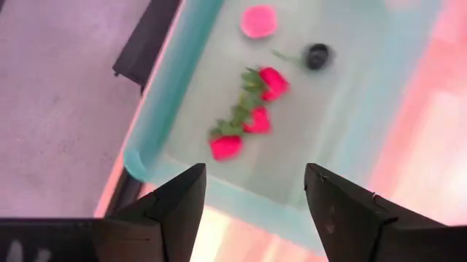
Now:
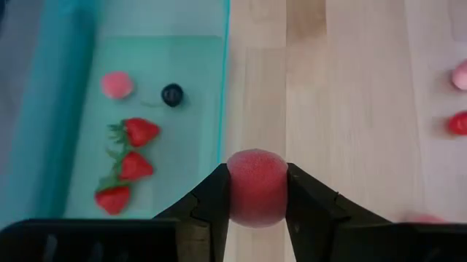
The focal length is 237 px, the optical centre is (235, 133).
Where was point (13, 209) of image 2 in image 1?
[142, 129]
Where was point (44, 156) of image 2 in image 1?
[171, 78]
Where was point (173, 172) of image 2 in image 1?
[288, 138]
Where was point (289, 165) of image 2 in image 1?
on the gripper
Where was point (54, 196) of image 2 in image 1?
[164, 122]
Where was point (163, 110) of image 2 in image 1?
[297, 68]
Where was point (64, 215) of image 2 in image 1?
[167, 145]
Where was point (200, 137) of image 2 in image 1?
[327, 113]
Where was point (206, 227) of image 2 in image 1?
on the gripper
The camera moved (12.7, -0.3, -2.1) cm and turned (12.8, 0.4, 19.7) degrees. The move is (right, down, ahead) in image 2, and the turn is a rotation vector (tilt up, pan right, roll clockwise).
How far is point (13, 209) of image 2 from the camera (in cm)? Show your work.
In image 1: (142, 129)
Lens distortion: small
Corrected for the turn = (142, 129) rotated by (-12.8, -0.4, -19.7) degrees = (150, 215)
Shift in x = 150 − 13 = 137 px
Pixels from centre = 150 − 235 = -85 px
Depth = (focal length × move right − pixels from centre × move ahead) ÷ shift = (237 × 12.7 − (-85) × (-2.1)) ÷ 137 = (3009.9 − 178.5) ÷ 137 = 2831.4 ÷ 137 = 20.7 cm
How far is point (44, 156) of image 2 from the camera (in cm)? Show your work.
In image 1: (171, 78)
Lens distortion: small
Corrected for the turn = (171, 78) rotated by (-12.8, -0.4, -19.7) degrees = (165, 155)
Shift in x = 165 − 44 = 121 px
Pixels from centre = 165 − 235 = -70 px
Depth = (focal length × move right − pixels from centre × move ahead) ÷ shift = (237 × 12.7 − (-70) × (-2.1)) ÷ 121 = (3009.9 − 147) ÷ 121 = 2862.9 ÷ 121 = 23.7 cm
